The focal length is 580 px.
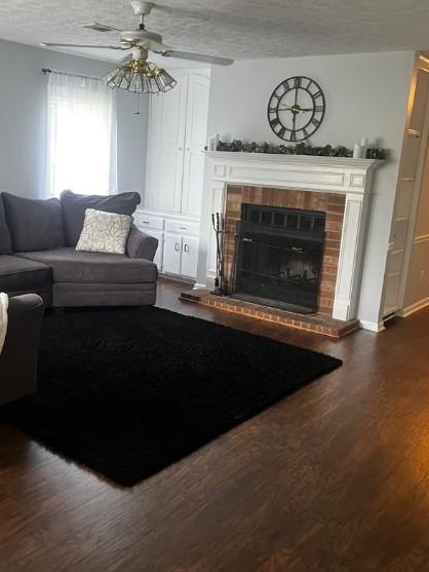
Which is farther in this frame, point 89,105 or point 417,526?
point 89,105

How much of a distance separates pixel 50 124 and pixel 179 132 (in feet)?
4.99

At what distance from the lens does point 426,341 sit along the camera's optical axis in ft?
17.0

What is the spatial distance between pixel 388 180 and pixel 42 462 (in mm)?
3807

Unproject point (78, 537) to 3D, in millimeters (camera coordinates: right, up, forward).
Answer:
(-528, -973, 2267)

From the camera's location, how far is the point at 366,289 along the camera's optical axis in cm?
545

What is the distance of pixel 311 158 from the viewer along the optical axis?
5340 mm

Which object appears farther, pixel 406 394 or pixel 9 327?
pixel 406 394

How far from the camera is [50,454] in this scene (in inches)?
112

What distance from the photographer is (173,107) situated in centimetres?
691

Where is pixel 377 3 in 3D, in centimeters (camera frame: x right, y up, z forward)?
(96, 167, 345)

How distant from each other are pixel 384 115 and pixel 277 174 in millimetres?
1085

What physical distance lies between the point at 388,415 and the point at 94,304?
271 centimetres

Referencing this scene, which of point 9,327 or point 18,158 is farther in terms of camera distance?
point 18,158

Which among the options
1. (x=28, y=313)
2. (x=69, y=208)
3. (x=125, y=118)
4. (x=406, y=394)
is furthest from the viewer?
(x=125, y=118)

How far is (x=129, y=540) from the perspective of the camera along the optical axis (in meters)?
2.28

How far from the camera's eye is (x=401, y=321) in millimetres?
5764

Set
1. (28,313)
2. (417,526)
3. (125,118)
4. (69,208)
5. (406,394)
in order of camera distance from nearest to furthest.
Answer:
(417,526) → (28,313) → (406,394) → (69,208) → (125,118)

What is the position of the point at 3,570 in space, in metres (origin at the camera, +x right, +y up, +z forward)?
(-0.74, -1.00, 2.06)

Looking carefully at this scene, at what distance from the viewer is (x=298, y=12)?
12.4 feet

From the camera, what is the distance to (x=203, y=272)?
651 cm

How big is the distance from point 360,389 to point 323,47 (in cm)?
288

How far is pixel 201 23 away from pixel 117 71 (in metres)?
0.88
